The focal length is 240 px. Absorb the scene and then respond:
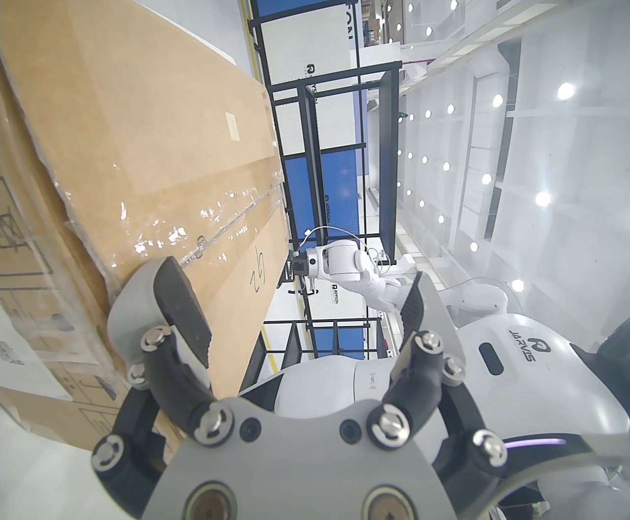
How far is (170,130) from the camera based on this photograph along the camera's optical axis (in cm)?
12.0

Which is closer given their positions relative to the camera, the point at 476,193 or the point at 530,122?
the point at 530,122

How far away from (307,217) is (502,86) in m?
3.658

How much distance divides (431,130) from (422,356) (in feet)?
20.730

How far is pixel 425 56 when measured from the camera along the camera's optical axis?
3.834m

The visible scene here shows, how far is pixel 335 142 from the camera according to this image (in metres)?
2.884

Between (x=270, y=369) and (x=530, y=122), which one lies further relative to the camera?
(x=530, y=122)

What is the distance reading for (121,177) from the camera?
0.089m

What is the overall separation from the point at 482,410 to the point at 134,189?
524 mm

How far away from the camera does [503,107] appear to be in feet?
11.073

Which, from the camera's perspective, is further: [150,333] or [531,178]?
[531,178]

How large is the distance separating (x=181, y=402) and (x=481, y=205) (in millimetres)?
5271

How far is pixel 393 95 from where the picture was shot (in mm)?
816

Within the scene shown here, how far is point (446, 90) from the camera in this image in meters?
4.361

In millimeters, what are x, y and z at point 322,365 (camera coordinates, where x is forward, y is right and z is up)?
(583, 53, -251)

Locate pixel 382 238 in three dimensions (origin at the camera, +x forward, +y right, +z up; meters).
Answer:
(1.224, 0.422, 0.134)

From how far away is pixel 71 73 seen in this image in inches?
2.74
